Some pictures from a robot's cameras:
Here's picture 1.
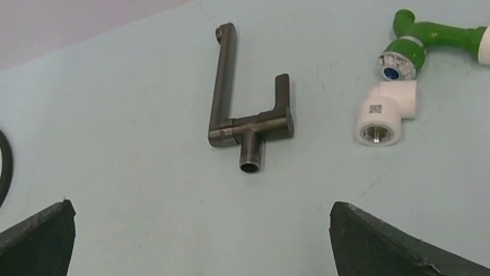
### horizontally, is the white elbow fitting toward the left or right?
right

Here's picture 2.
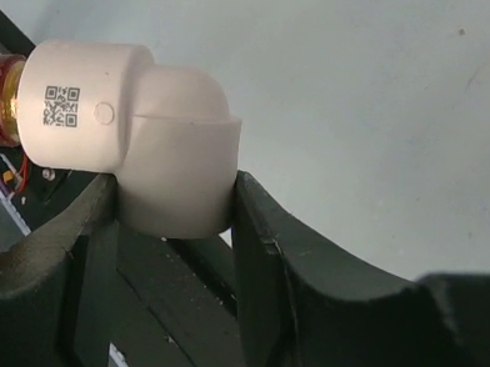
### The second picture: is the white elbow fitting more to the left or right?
left

